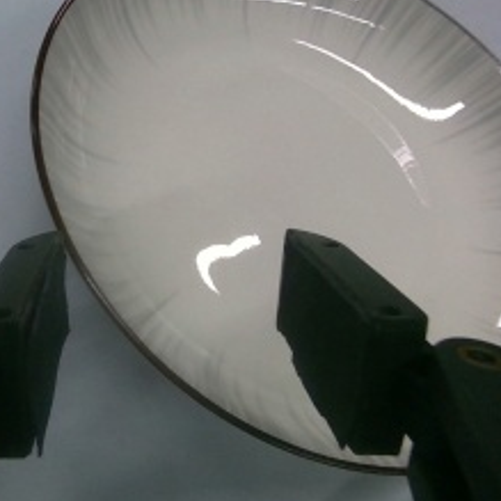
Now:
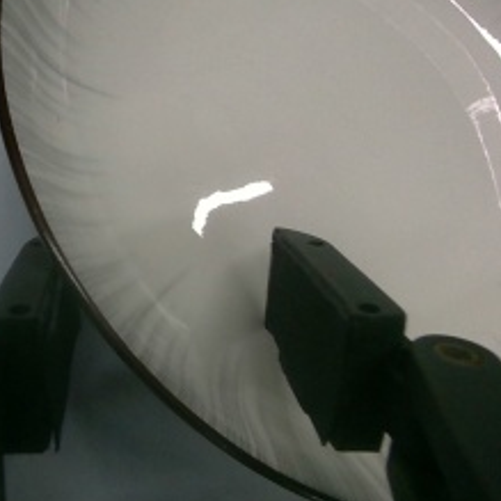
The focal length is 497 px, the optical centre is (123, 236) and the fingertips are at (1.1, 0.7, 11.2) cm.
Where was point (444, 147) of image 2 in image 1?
[381, 193]
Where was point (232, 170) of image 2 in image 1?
[217, 215]
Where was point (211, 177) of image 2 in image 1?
[200, 220]
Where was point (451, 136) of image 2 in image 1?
[388, 183]
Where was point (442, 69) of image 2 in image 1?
[374, 134]
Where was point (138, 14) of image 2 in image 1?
[135, 103]
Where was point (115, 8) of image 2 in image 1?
[117, 98]
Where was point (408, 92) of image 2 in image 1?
[349, 152]
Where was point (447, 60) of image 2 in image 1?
[378, 127]
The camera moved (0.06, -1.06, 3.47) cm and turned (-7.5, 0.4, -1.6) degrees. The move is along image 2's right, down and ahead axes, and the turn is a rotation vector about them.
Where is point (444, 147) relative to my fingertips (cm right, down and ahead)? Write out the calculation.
In image 1: (381, 193)
Lens distortion: small
Corrected for the turn = (381, 193) rotated by (7.5, -0.4, 1.6) degrees = (384, 134)
Parallax in x = 384 − 444 = -60 px
Pixels from centre = 384 − 123 = 261 px
Depth = (focal length × move right − pixels from centre × move ahead) / parallax = (497 × 0.06 − 261 × 3.47) / (-60) = (29.82 − 905.67) / (-60) = -875.85 / (-60) = 14.6 cm
Right of the camera = (x − centre x) × depth / focal length = (444 − 123) × 14.6 / 497 = 9.4 cm
Down from the camera = (y − centre y) × depth / focal length = (147 − 236) × 14.6 / 497 = -2.6 cm
From the fingertips = (right, down, depth) − fingertips = (9.4, -2.6, 14.6) − (1.1, 0.7, 11.2) = (8.3, -3.3, 3.4) cm
If I closed now, would that point be between the fingertips? no
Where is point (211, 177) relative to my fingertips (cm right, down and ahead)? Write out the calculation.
In image 1: (200, 220)
Lens distortion: small
Corrected for the turn = (200, 220) rotated by (7.5, -0.4, 1.6) degrees = (199, 156)
Parallax in y = 156 − 177 = -21 px
Pixels from centre = 156 − 236 = -80 px
Depth = (focal length × move down − pixels from centre × move ahead) / parallax = (497 × (-1.06) − (-80) × 3.47) / (-21) = (-526.82 − (-277.6)) / (-21) = -249.22 / (-21) = 11.9 cm
Right of the camera = (x − centre x) × depth / focal length = (211 − 123) × 11.9 / 497 = 2.1 cm
Down from the camera = (y − centre y) × depth / focal length = (177 − 236) × 11.9 / 497 = -1.4 cm
From the fingertips = (right, down, depth) − fingertips = (2.1, -1.4, 11.9) − (1.1, 0.7, 11.2) = (1.0, -2.1, 0.7) cm
If I closed now, would that point be between the fingertips? maybe
